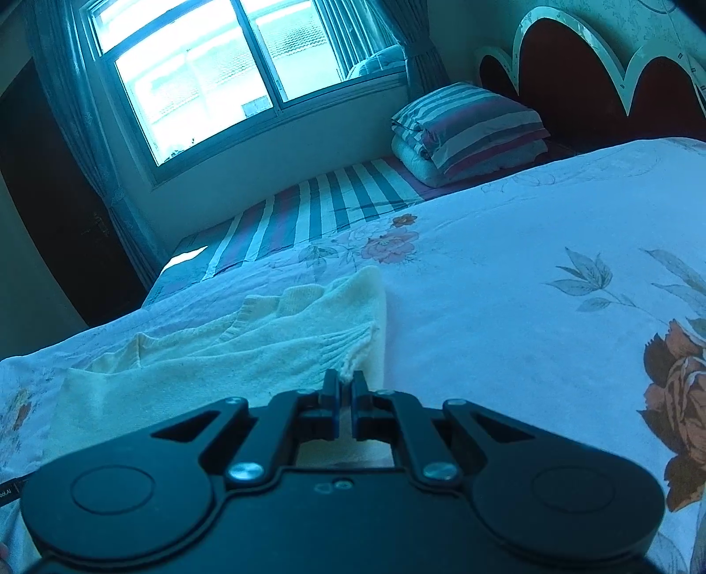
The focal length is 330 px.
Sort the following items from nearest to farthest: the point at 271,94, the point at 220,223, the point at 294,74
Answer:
the point at 271,94
the point at 220,223
the point at 294,74

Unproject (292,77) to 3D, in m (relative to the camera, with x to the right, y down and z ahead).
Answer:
(-0.483, -2.026, 2.440)

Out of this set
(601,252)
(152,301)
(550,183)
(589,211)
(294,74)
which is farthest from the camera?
(294,74)

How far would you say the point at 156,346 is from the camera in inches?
12.35

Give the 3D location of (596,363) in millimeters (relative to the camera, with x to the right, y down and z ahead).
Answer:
(139, 34, 142)

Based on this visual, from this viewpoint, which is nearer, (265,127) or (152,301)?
(152,301)

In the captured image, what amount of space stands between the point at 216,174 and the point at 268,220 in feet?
1.81

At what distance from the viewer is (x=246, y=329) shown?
0.28 m

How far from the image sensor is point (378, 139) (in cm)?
164.4

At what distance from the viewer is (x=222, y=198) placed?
1.74 m

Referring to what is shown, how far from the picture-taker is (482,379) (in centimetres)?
16.9

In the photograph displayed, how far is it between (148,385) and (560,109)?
1.51m

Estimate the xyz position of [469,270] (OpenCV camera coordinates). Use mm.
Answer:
(97, -26, 246)

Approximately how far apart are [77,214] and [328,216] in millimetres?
1786

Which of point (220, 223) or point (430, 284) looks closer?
point (430, 284)

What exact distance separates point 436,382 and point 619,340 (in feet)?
0.39

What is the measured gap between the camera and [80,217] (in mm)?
1609

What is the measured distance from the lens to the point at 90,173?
4.459ft

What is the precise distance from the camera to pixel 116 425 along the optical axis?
0.665ft

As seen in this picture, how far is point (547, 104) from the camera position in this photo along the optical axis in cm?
100.4

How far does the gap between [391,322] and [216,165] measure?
5.815 ft

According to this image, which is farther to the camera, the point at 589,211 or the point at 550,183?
the point at 550,183

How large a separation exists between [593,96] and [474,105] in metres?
0.47
